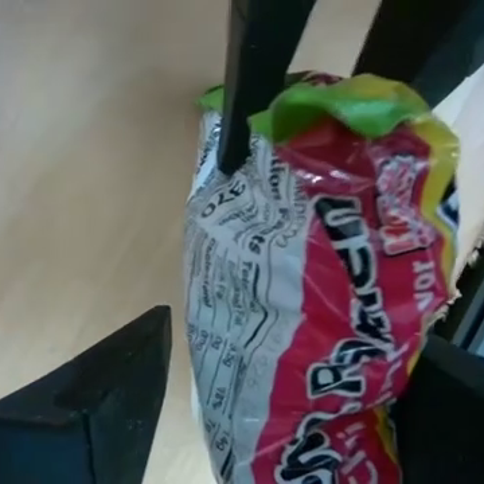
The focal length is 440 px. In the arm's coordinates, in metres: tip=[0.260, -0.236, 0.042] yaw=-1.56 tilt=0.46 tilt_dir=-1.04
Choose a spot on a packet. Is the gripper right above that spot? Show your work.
Packet: pixel (321, 230)
Spot straight below the gripper: (198, 285)
Gap right in the picture ≈ -0.012 m (measured in the arm's xy plane; from this camera angle, the point appears right of the landing spot)
Gap up in the picture ≈ 0.026 m
Picture right, in the arm's axes = (cos(yaw), sin(yaw)) = (cos(-1.56), sin(-1.56)) = (0.011, -1.000)
Picture up, in the arm's axes = (-sin(yaw), cos(yaw)) = (1.000, 0.011)
Move = gap right × picture right + gap up × picture up = -0.012 × (0.011, -1.000) + 0.026 × (1.000, 0.011) = (0.026, 0.012) m
New position = tip + move = (0.260, -0.236) + (0.026, 0.012) = (0.286, -0.224) m
Distance to move = √(0.026² + 0.012²) = 0.029 m
Lined up (within 0.02 m)? 0.029 ≥ 0.02, so no
